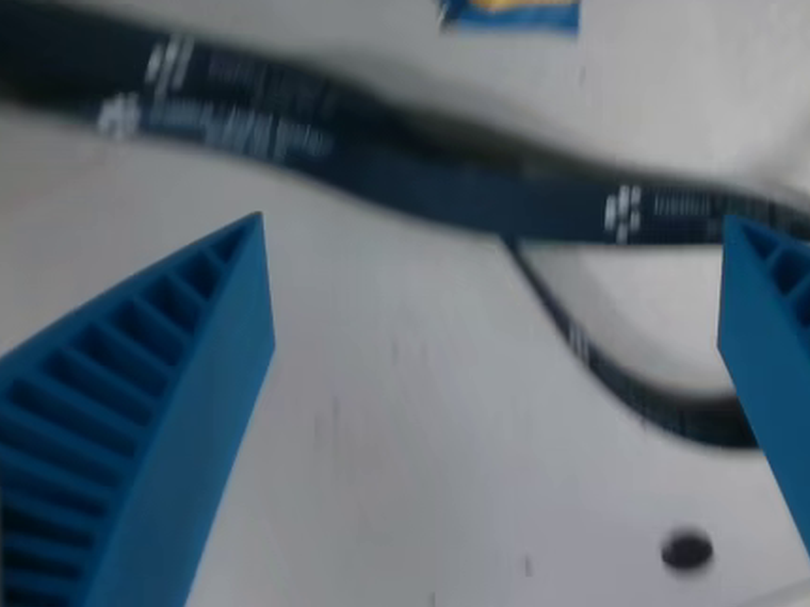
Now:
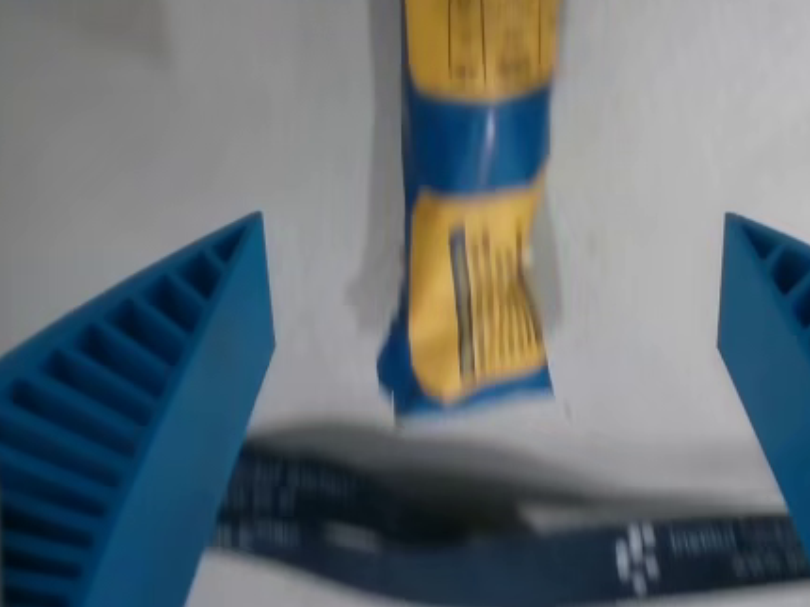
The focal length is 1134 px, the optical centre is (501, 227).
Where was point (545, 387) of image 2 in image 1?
[573, 27]
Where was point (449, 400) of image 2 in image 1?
[494, 10]
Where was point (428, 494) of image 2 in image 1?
[446, 138]
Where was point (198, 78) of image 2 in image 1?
out of view
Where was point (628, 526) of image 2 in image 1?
[619, 187]
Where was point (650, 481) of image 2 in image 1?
[643, 155]
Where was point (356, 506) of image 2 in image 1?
[385, 129]
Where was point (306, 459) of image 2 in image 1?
[344, 84]
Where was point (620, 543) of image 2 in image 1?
[611, 199]
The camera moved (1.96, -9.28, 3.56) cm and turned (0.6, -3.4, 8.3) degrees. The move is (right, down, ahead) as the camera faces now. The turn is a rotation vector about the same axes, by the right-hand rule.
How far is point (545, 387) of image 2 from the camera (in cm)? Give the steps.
Same point in image 1: (573, 27)
Lens distortion: small
With the camera's turn undone = (573, 27) rotated by (-0.6, 3.4, -8.3) degrees = (612, 25)
Disparity in y = 25 − 387 = -362 px
Pixels from centre = 25 − 227 = -202 px
Depth = (focal length × move down − pixels from centre × move ahead) / disparity = (1134 × (-9.28) − (-202) × 3.56) / (-362) = (-10523.52 − (-719.12)) / (-362) = -9804.4 / (-362) = 27.1 cm
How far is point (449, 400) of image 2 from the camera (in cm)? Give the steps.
Same point in image 1: (494, 10)
Lens distortion: small
With the camera's turn undone = (494, 10) rotated by (-0.6, 3.4, -8.3) degrees = (531, 21)
Disparity in y = 21 − 400 = -379 px
Pixels from centre = 21 − 227 = -206 px
Depth = (focal length × move down − pixels from centre × move ahead) / disparity = (1134 × (-9.28) − (-206) × 3.56) / (-379) = (-10523.52 − (-733.36)) / (-379) = -9790.16 / (-379) = 25.8 cm
